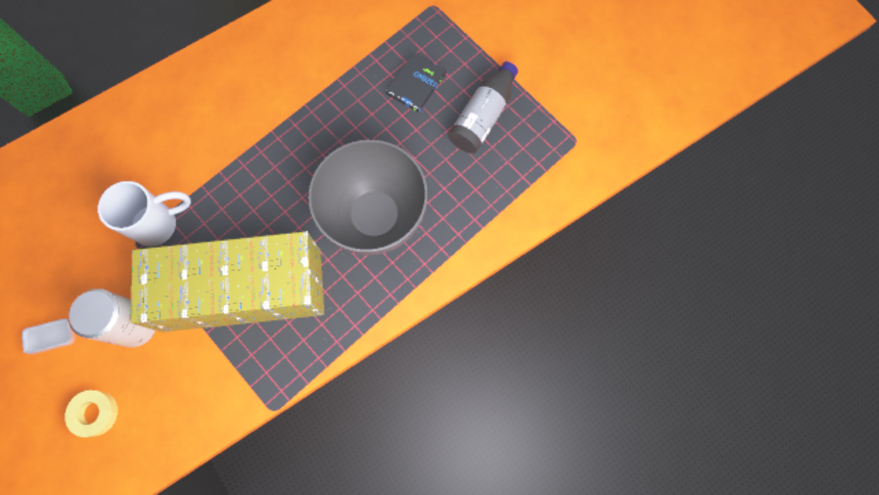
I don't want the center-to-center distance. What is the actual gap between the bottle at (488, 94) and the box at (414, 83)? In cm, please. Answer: 6.7
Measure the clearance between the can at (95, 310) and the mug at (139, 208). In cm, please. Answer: 8.8
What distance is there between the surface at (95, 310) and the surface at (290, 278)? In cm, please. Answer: 25.3
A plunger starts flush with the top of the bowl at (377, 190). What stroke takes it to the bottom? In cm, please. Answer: 8.6
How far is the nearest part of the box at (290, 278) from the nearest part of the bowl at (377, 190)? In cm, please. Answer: 1.6
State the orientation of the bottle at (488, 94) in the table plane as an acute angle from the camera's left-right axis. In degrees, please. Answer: 59
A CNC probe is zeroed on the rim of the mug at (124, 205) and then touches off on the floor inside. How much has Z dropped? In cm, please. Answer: 9.0
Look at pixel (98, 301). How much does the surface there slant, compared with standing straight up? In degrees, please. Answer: 90
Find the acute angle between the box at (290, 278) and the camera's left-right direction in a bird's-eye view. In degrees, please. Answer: 6
